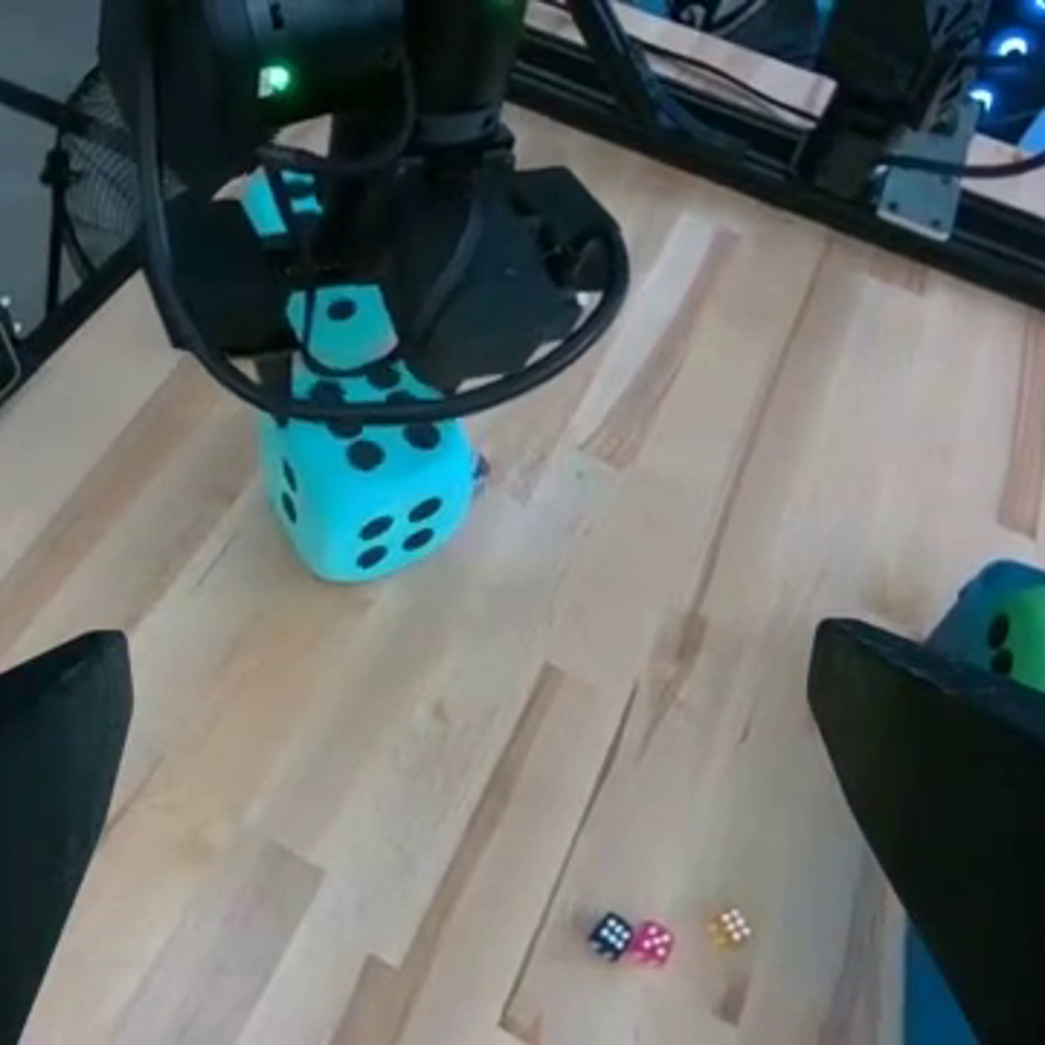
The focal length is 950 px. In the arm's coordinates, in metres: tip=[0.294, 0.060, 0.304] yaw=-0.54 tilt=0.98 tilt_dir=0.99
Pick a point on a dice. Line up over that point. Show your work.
Dice: pixel (613, 933)
Going straight down, the gripper lands at: (380, 1034)
Gap right in the image ≈ 0.094 m
Gap up in the image ≈ 0.035 m
Image right, in the arm's axes = (cos(yaw), sin(yaw)) = (cos(-0.54), sin(-0.54)) = (0.858, -0.514)
Image up, in the arm's axes = (-sin(yaw), cos(yaw)) = (0.514, 0.858)
Move = gap right × image right + gap up × image up = 0.094 × (0.858, -0.514) + 0.035 × (0.514, 0.858) = (0.099, -0.018) m
Goal = tip + move = (0.294, 0.060) + (0.099, -0.018) = (0.393, 0.042) m
Length of the move = √(0.099² + (-0.018)²) = 0.101 m
Already lined up (within 0.02 m)? 0.101 ≥ 0.02, so no
